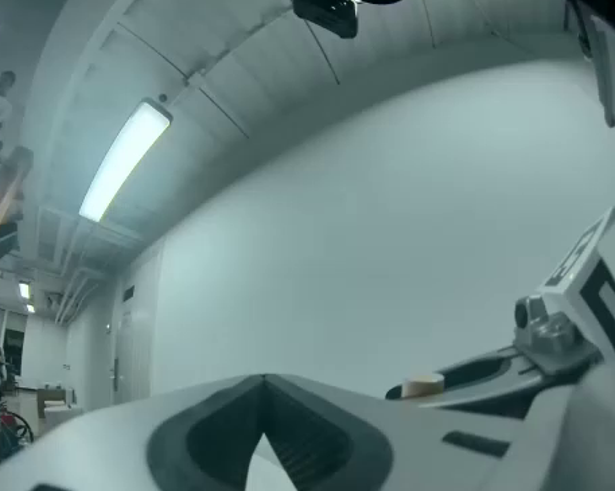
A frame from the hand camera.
Operator: Please compare the spot at pixel [415, 183] and the spot at pixel [129, 299] and say which is nearer to the camera.
Options: the spot at pixel [415, 183] | the spot at pixel [129, 299]
Robot: the spot at pixel [415, 183]
Operator: What's the distance from my viewpoint to the spot at pixel [162, 371]?
Options: 44.4 centimetres | 190.1 centimetres | 72.2 centimetres | 117.1 centimetres
Robot: 72.2 centimetres
Operator: Along the viewing direction, how far away is the spot at pixel [185, 214]?
Options: 182.1 centimetres | 292.1 centimetres | 113.5 centimetres | 70.8 centimetres
Robot: 113.5 centimetres
Operator: When you look at this picture and think about how far things are from the camera, which would you say is nearer, the spot at pixel [384, 265] or the spot at pixel [245, 175]?
Options: the spot at pixel [384, 265] | the spot at pixel [245, 175]
Robot: the spot at pixel [384, 265]
Operator: Give me the depth of the spot at pixel [257, 148].
Options: 104.6 centimetres | 205.0 centimetres
Robot: 104.6 centimetres
Operator: how far is the spot at pixel [185, 214] from the spot at pixel [257, 148] in real life
Options: 117.0 centimetres | 60.5 centimetres | 226.1 centimetres
Robot: 60.5 centimetres
Operator: What's the spatial distance between the spot at pixel [384, 265] and the spot at pixel [162, 371]?
Options: 110.8 centimetres | 170.7 centimetres | 263.0 centimetres
Robot: 110.8 centimetres
